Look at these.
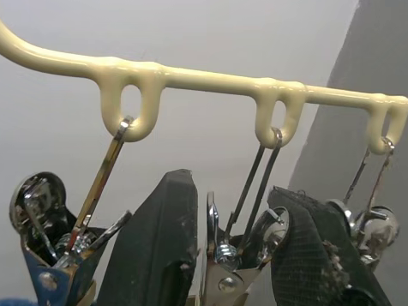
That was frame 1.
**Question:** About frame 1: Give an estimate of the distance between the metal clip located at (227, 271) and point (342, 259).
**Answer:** around 4.4 cm

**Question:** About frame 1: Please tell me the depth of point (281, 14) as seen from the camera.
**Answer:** around 67.5 cm

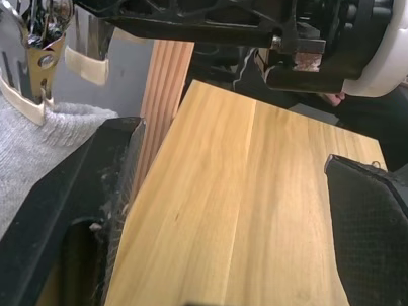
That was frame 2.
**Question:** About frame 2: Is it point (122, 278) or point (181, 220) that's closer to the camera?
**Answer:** point (122, 278)

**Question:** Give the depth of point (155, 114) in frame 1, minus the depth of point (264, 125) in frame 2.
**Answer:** -43.9 cm

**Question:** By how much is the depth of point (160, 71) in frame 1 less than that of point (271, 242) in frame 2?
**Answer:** 27.4 cm

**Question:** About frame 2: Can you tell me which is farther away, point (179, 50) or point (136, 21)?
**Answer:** point (179, 50)

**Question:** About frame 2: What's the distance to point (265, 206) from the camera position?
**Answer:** around 42.3 cm

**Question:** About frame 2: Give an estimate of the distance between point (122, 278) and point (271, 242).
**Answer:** around 14.1 cm

